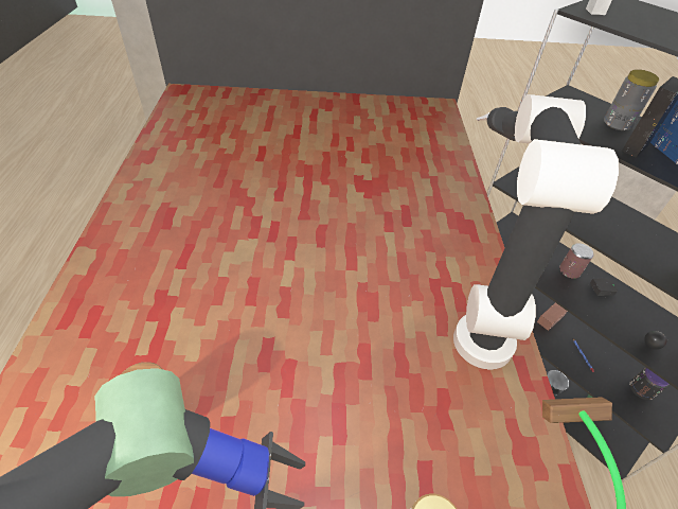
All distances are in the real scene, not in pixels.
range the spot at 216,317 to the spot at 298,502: 46.9 cm
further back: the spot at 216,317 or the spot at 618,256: The spot at 618,256
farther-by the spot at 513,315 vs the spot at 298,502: 21.5 cm
